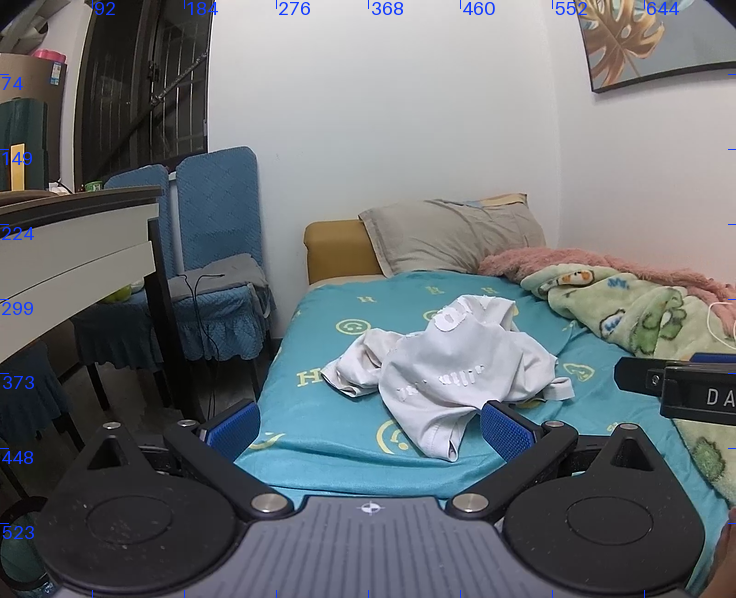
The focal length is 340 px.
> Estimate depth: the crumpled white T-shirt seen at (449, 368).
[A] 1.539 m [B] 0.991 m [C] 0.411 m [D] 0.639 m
C
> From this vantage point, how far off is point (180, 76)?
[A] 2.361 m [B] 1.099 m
B
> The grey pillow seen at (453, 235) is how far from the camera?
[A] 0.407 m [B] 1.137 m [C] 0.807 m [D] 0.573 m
B
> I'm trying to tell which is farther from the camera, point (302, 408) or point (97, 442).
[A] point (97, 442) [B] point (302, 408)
B
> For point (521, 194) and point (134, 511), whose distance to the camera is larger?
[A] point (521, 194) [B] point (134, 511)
A
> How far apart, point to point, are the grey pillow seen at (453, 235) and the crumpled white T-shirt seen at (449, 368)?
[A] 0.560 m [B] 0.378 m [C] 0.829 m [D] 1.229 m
C
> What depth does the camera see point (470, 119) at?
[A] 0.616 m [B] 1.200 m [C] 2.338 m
B
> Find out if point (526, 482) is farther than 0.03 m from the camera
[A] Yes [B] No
A
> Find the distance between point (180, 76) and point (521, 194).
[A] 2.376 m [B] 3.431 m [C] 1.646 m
C
